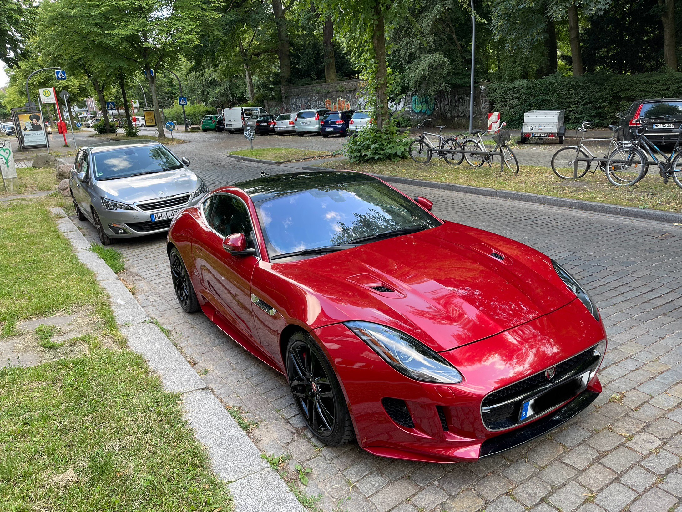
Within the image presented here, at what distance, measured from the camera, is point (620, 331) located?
425 cm

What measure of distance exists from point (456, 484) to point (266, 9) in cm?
4081

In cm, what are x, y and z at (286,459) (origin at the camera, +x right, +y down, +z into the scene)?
(-32, 119, 296)

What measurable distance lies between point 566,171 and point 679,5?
1752 cm

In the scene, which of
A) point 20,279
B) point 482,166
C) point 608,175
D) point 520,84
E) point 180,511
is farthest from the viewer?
point 520,84

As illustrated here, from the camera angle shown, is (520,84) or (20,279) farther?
(520,84)

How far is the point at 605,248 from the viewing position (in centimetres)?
665

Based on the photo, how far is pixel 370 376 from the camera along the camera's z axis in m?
2.59

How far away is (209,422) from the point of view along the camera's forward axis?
10.6ft

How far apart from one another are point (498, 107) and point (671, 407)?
27.2 metres

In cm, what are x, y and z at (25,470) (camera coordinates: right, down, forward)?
(-173, 117, 278)

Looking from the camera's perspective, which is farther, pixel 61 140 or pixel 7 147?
pixel 61 140

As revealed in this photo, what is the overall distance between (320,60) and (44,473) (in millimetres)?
45782

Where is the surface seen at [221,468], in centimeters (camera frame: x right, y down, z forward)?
(-66, 117, 279)

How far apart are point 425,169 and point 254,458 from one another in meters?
12.0

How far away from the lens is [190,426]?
10.4 feet

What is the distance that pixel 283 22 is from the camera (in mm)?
39906

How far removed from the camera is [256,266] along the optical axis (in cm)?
360

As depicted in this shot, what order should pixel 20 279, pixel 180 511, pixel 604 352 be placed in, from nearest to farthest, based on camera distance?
1. pixel 180 511
2. pixel 604 352
3. pixel 20 279

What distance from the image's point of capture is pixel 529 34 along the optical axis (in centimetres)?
2298

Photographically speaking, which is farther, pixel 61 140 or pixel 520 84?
pixel 61 140

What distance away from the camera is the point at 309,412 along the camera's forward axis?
3172 millimetres

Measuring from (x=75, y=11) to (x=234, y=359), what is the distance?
1208 inches
